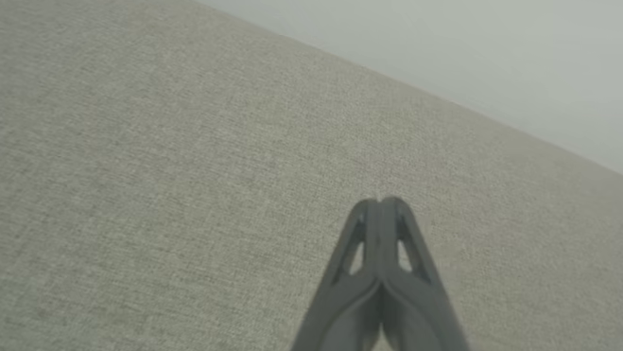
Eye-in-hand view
Give me the difference in range between the point at (x=249, y=16) and the point at (x=64, y=251), the first being farther. [millimeters] A rough figure will do. Digits only.
Answer: 411
For this image, is the point at (x=42, y=156) less than 600 mm away from the camera? (yes/no)
Answer: yes
Need depth of the point at (x=393, y=142) from the camera. [millimeters] A rough figure will do. Digits only.
Answer: 346
nearer the camera? the point at (x=104, y=145) or the point at (x=76, y=248)
Answer: point at (x=76, y=248)
Report the point-to-point distance between the point at (x=104, y=145) and the point at (x=76, y=248). [millimeters] A rough figure will do. Digits only.
Answer: 68
Can you measure the point at (x=64, y=251) to the point at (x=42, y=156) in millimeters? A rough figure will do. Digits only.
Answer: 60
Tell me the distance from the camera to the point at (x=67, y=302). [millimeters] A rough figure will do. Digits only.
Answer: 194
